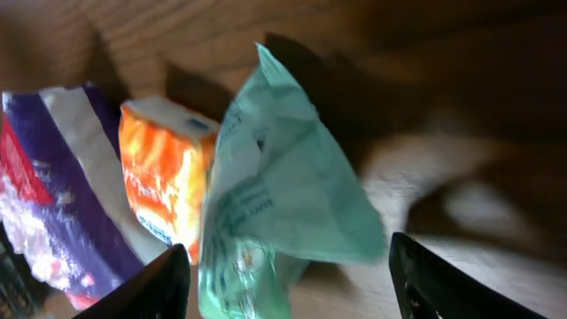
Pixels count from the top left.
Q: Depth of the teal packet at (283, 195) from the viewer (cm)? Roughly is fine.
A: I'd say 9cm.
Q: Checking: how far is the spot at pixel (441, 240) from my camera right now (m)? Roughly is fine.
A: Close to 0.09m.
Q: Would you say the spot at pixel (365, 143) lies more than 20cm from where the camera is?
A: nope
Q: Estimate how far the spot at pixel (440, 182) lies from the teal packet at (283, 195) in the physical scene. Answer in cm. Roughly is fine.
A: I'd say 5cm.
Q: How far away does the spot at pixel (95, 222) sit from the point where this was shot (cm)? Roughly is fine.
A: Estimated at 15cm.
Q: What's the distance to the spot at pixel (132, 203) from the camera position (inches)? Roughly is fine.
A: Around 6in.
